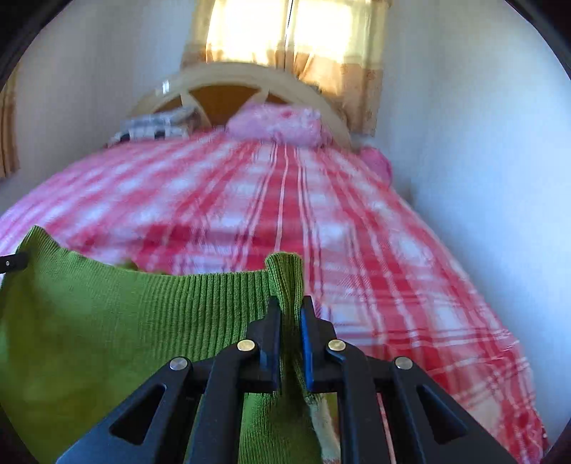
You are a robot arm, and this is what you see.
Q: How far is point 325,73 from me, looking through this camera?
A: 1223 millimetres.
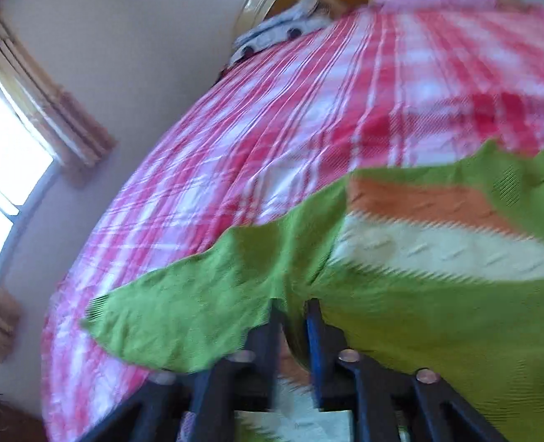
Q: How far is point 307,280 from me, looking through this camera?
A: 170 millimetres.
